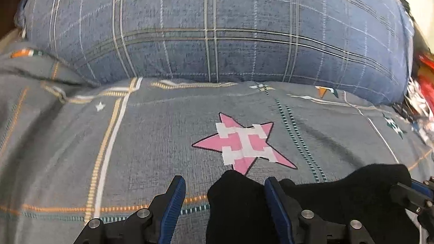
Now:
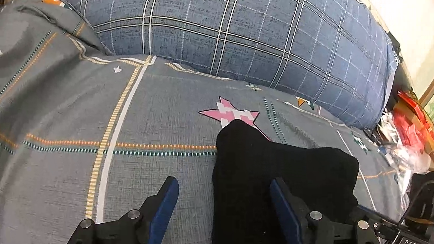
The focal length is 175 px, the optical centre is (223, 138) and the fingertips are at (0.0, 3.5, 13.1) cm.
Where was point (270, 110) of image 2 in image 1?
[287, 117]
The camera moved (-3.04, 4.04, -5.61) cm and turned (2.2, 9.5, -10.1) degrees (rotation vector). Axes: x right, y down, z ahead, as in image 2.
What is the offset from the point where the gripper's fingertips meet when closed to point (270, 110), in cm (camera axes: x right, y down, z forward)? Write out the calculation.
Same point in image 1: (287, 117)
Lens distortion: small
Without the rotation = (287, 117) rotated by (-2.2, -9.5, 10.1) degrees = (258, 133)
Parallax in y = 133 - 110 = 23 px
Pixels from centre = 133 - 138 = -5 px
Depth = (focal length · move down - pixels from centre · move ahead) / parallax = (175 · 4.04 - (-5) · (-5.61)) / 23 = (707 - 28.05) / 23 = 678.95 / 23 = 29.5 cm
Right of the camera ≈ 8.2 cm
Down from the camera ≈ -4.9 cm
Offset = (right, down, depth) - fingertips = (8.2, -4.9, 29.5) - (0.0, 3.5, 13.1) = (8.2, -8.4, 16.4) cm
Is that point where the fingertips would close? no
